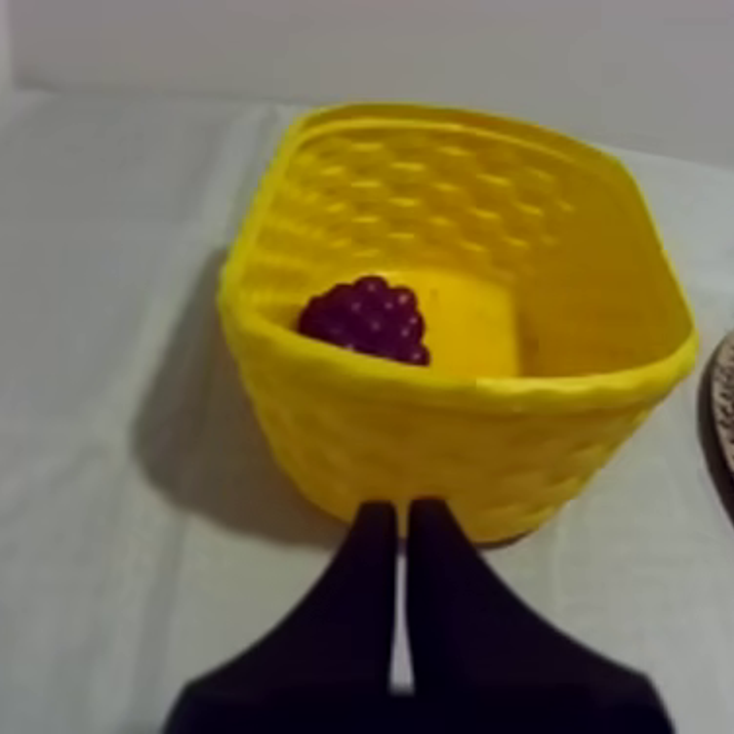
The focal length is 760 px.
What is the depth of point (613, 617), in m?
0.316
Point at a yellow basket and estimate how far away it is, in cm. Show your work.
Pixel: (313, 399)
Endpoints: (219, 284), (694, 363)
Apparent span = √((694 - 219)² + (363 - 284)²) = 482 px
True span ≈ 18.5 cm
Depth = focal length · true span / apparent span = 760 · 18.5 / 482 = 29.2 cm
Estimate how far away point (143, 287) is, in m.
0.446
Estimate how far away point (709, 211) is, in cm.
61.6
